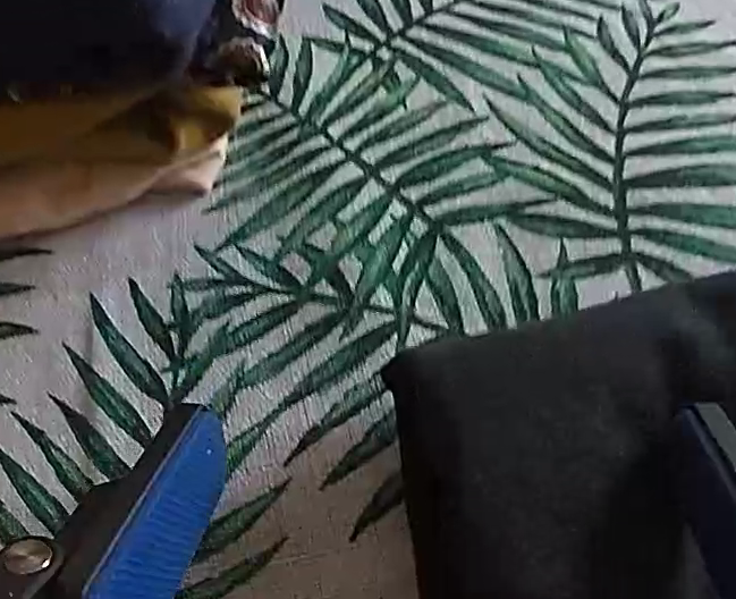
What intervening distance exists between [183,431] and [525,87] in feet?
0.432

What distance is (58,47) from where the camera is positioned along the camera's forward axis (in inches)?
4.80

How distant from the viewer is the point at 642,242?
0.155 meters

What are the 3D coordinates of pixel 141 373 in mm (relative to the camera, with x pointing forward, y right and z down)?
(143, -48, 16)

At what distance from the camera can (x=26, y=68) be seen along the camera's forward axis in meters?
0.128

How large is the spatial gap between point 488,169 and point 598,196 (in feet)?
0.092

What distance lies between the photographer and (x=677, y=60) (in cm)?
19.1

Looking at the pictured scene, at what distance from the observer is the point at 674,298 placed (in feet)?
0.421

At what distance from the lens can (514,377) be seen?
12.1 cm

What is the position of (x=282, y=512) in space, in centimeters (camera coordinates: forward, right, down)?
(12.6, -1.6, 3.9)

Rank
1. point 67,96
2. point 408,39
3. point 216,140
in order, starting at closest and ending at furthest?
point 67,96 < point 216,140 < point 408,39

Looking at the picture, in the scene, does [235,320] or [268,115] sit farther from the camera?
[268,115]

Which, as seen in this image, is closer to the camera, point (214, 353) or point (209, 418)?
point (209, 418)

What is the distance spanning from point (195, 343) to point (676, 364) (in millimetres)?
97

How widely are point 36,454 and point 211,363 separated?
4.3cm

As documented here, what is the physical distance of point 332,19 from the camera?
20.7 centimetres

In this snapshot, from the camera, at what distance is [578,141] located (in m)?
0.173
